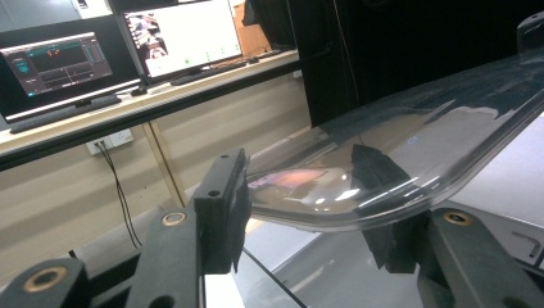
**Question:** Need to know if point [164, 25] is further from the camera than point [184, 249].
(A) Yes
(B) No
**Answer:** A

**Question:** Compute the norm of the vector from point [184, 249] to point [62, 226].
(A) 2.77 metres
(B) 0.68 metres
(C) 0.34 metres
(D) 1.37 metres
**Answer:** D

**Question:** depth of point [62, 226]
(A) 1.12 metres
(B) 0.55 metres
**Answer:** A

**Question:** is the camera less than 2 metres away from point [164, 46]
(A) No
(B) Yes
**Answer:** B

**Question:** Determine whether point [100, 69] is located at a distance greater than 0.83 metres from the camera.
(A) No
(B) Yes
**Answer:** B

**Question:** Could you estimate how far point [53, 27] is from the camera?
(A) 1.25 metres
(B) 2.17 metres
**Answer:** A

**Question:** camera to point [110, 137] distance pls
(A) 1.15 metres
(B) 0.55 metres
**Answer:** A

